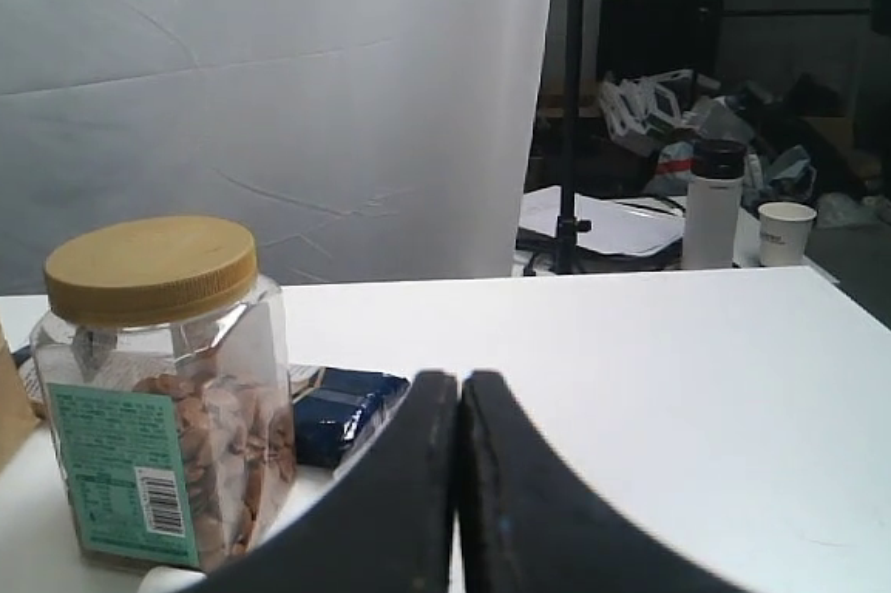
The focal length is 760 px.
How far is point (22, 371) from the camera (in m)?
0.517
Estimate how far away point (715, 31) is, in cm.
344.3
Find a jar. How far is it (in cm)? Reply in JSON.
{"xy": [159, 343], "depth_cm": 34.5}
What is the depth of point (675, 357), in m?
0.573
